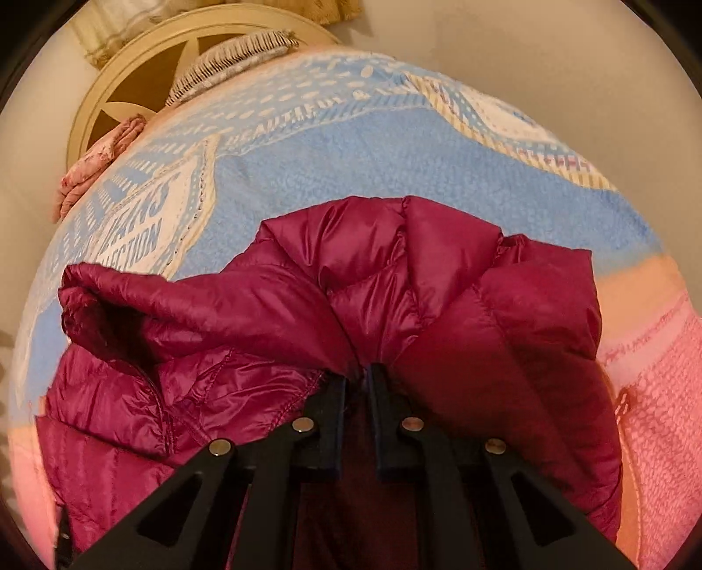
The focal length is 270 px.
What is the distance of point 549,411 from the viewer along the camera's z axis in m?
0.064

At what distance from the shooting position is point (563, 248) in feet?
0.291

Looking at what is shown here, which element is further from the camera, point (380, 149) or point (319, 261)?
point (380, 149)

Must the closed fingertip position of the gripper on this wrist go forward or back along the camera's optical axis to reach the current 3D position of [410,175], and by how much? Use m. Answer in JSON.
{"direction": "forward", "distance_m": 0.051}

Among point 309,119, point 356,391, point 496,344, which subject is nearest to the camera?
point 496,344

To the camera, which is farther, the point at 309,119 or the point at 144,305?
the point at 309,119

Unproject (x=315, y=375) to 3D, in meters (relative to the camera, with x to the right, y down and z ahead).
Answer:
(-0.016, 0.031, 0.108)

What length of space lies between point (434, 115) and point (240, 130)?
0.263 m

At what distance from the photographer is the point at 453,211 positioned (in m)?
0.116

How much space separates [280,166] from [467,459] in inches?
9.85

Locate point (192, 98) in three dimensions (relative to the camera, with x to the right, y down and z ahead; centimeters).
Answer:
(-66.5, -83.3, 72.0)

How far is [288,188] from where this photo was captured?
0.198m

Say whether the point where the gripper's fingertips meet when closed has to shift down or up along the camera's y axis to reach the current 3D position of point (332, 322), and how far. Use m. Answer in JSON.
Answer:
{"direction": "up", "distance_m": 0.028}

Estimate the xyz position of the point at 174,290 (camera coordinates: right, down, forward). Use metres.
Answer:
(-0.090, -0.006, 0.114)

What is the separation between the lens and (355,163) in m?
0.198

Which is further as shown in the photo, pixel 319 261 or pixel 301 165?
pixel 301 165

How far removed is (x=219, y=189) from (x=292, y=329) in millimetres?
202

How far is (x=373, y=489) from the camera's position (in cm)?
7.6

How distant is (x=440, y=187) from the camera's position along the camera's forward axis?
6.68 inches

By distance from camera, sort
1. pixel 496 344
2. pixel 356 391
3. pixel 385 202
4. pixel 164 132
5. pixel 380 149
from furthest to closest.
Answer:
pixel 164 132
pixel 380 149
pixel 385 202
pixel 356 391
pixel 496 344

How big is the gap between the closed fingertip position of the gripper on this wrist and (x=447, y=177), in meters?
0.150

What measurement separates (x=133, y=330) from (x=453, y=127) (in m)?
0.316

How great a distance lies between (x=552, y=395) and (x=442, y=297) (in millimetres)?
57

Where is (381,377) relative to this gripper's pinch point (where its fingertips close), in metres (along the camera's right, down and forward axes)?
(0.009, -0.008, -0.032)

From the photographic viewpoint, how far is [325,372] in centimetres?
10.6

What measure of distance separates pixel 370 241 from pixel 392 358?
2.05 inches

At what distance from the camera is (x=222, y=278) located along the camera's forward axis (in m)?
0.114
